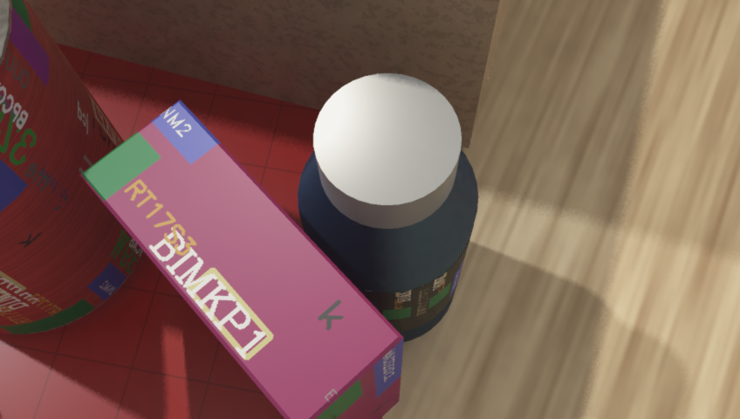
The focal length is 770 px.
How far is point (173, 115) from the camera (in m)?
0.171
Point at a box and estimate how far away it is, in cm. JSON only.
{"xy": [250, 272], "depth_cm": 15.7}
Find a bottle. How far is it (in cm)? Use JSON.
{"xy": [392, 196], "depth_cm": 15.1}
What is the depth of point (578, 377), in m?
0.232
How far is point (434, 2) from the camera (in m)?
0.196
